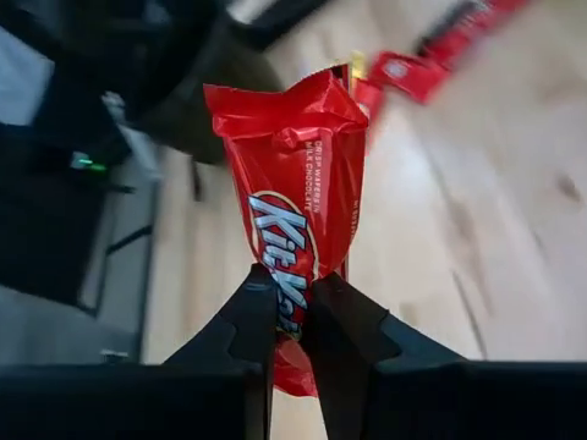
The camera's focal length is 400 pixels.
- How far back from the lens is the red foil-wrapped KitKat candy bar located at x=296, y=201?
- 3.7 inches
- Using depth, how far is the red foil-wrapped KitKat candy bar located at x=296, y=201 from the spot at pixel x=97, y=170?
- 31.2 inches
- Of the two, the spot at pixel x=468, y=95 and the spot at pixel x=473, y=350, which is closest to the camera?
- the spot at pixel x=473, y=350
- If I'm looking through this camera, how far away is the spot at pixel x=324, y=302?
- 3.3 inches
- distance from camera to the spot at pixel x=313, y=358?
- 3.7 inches
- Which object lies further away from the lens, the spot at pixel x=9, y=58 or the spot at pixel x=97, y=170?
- the spot at pixel x=9, y=58
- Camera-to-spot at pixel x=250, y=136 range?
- 3.7 inches
